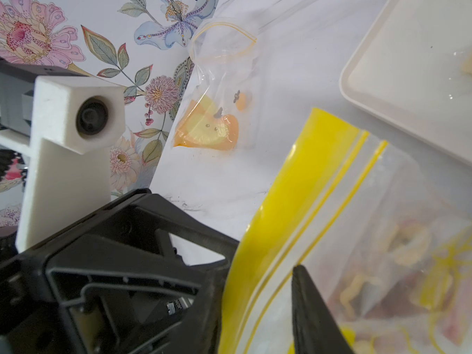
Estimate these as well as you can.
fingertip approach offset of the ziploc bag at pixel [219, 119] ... 30.9 cm.
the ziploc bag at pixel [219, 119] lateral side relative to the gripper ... Left.
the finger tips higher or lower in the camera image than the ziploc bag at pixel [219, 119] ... Lower.
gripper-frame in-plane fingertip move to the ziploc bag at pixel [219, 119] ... Left 5.8 cm, down 3.8 cm.
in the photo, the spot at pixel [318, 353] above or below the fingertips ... Below.
